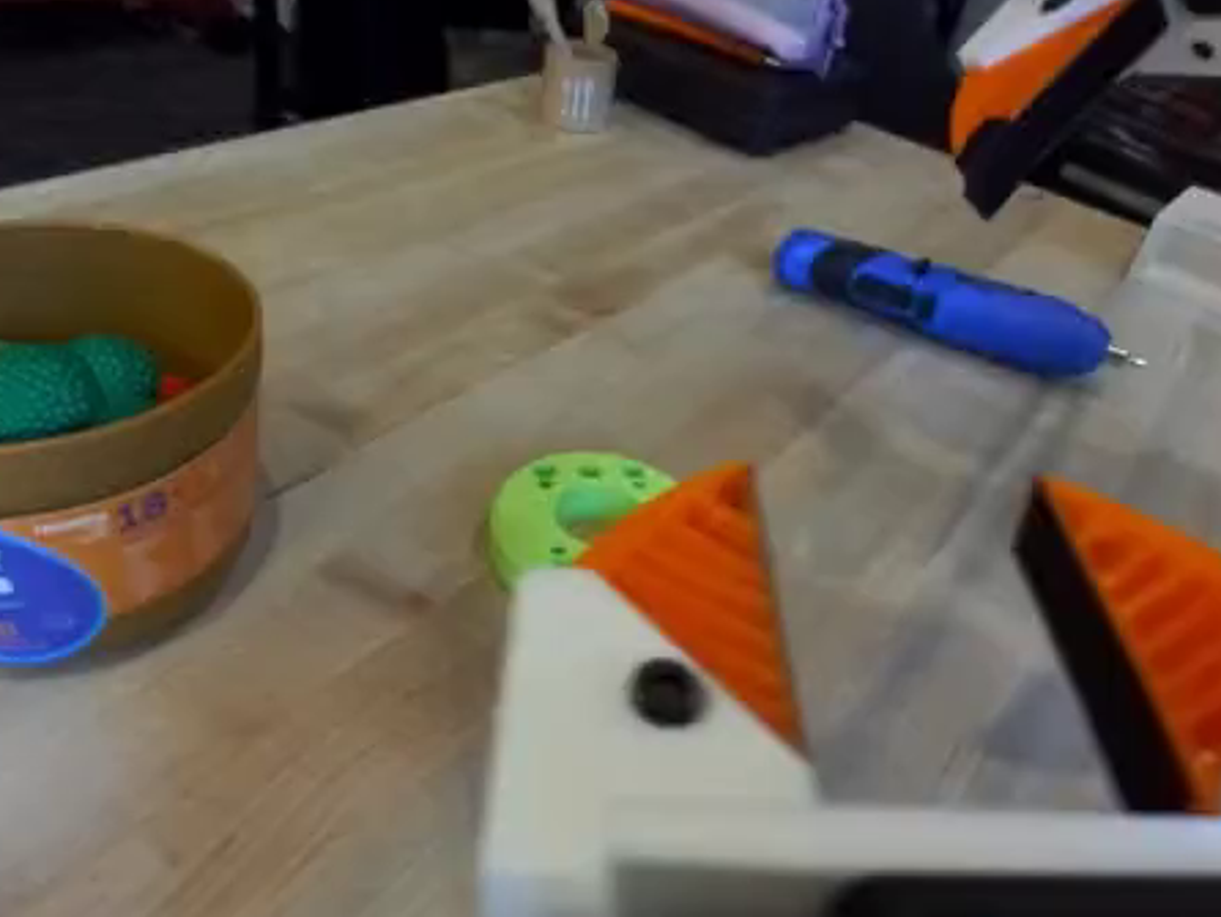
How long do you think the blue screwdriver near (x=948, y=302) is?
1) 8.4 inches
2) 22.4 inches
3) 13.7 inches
1
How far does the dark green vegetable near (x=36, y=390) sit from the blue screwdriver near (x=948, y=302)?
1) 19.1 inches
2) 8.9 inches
1
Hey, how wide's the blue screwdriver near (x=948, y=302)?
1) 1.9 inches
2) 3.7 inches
1
